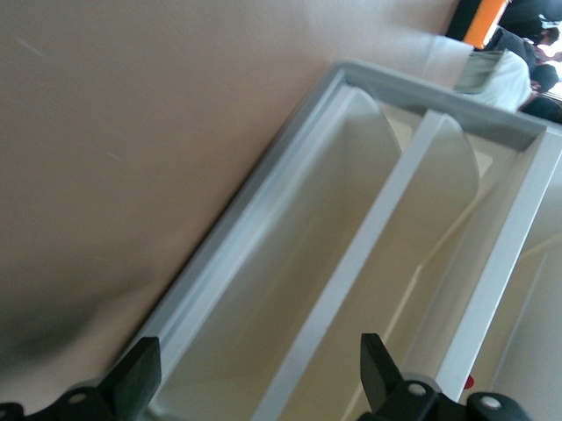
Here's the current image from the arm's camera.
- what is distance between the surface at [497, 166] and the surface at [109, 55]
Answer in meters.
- 0.232 meters
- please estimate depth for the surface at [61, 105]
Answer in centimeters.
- 10.8 centimeters
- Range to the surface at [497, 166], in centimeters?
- 22.6 centimeters
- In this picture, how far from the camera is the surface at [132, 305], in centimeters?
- 19.2 centimeters
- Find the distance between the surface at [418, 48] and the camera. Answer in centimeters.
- 47.8 centimeters
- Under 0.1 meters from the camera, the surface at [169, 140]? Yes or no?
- no
